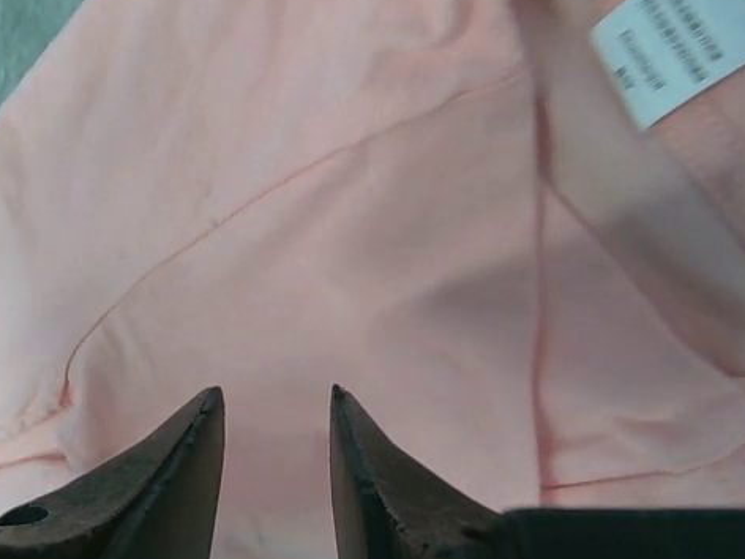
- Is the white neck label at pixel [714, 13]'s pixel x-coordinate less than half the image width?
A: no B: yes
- A
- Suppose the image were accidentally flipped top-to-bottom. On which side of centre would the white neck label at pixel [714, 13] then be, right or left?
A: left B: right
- B
